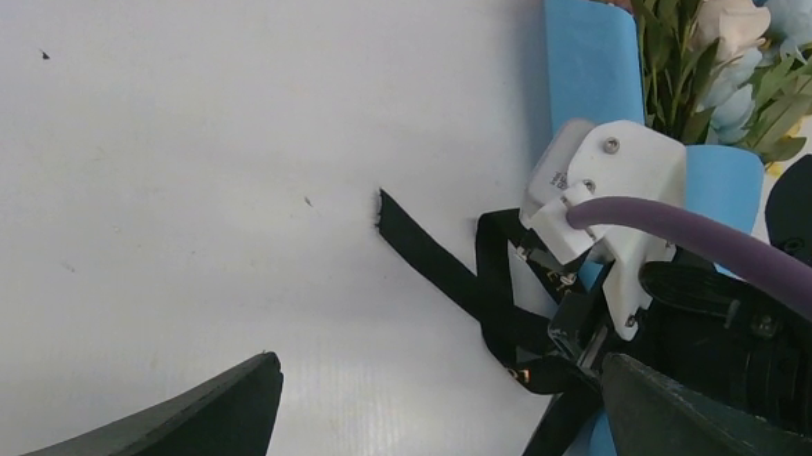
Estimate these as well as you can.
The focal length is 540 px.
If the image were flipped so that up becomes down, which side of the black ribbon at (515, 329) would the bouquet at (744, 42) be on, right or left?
right
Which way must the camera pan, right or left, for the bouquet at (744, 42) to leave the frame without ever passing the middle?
left
